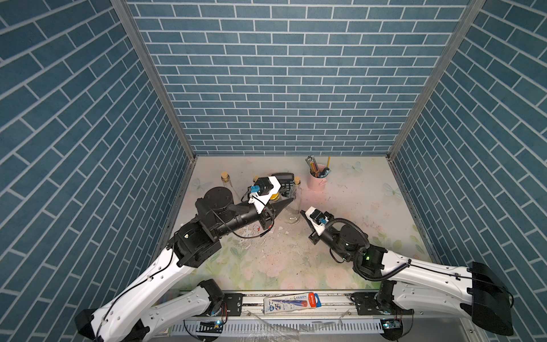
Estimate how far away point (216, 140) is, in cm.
119.4
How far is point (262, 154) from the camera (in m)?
1.275
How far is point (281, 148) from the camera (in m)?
1.239
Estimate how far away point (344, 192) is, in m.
1.083
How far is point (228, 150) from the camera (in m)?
1.252
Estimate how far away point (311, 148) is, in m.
1.243
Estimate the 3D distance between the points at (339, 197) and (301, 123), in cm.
43.1
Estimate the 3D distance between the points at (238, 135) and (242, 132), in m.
0.028
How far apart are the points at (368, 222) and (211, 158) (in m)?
0.909
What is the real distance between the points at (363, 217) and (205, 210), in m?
0.794
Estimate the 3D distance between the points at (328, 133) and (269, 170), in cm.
38.7
